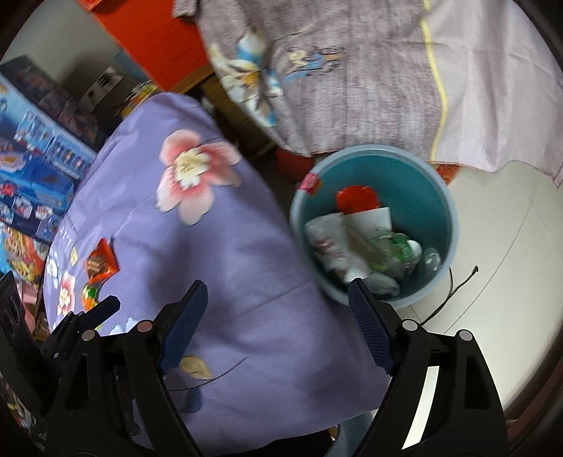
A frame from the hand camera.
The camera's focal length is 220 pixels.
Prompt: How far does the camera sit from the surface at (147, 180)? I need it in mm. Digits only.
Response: 312

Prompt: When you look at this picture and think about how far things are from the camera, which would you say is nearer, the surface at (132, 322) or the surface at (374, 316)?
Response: surface at (374, 316)

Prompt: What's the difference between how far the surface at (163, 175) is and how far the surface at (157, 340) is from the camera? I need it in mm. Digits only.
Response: 228

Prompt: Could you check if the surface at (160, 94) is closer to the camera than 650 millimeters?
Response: Yes.

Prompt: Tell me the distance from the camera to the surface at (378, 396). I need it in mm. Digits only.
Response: 157

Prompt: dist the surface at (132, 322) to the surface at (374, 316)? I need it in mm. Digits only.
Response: 328

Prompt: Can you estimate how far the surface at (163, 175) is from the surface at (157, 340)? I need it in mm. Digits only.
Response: 289

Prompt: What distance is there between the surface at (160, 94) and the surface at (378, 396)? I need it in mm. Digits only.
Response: 644

